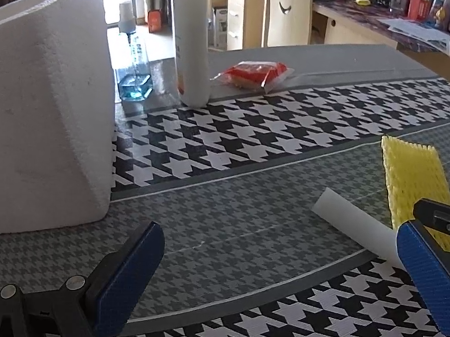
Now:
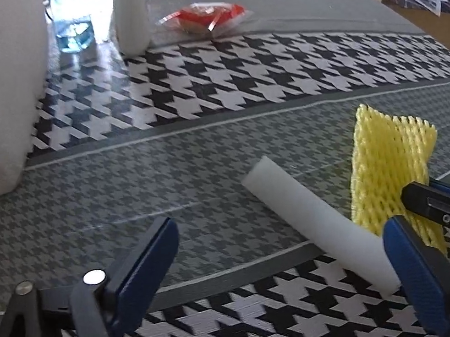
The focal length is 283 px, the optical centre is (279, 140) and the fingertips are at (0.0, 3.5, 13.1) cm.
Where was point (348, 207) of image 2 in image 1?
[390, 223]
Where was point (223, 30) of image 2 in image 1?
[272, 86]
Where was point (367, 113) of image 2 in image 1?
[390, 142]
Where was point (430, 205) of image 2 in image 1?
[436, 217]
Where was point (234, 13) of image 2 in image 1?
[279, 71]
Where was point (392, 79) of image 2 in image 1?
[414, 122]
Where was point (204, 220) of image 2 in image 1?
[286, 238]
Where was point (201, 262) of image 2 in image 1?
[287, 268]
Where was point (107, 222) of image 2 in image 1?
[204, 243]
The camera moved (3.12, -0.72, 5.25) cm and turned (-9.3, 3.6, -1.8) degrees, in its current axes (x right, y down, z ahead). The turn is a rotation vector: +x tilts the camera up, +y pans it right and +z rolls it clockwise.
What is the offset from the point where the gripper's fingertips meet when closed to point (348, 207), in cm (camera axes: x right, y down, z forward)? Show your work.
Match in image 1: (390, 223)
Lens distortion: too large to triangulate
Estimated depth ≈ 16.6 cm
Right of the camera ≈ 4.2 cm
Down from the camera ≈ 4.1 cm
Offset = (right, down, depth) - fingertips = (4.2, 4.1, 16.6) - (0.0, 3.5, 13.1) = (4.2, 0.6, 3.5) cm
Between the fingers? no
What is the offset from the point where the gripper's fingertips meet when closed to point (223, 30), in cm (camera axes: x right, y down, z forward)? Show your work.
Match in image 1: (272, 86)
Lens distortion: too large to triangulate
Estimated depth ≈ 27.3 cm
Right of the camera ≈ -5.8 cm
Down from the camera ≈ -11.4 cm
Offset = (right, down, depth) - fingertips = (-5.8, -11.4, 27.3) - (0.0, 3.5, 13.1) = (-5.8, -14.9, 14.2) cm
Between the fingers? no
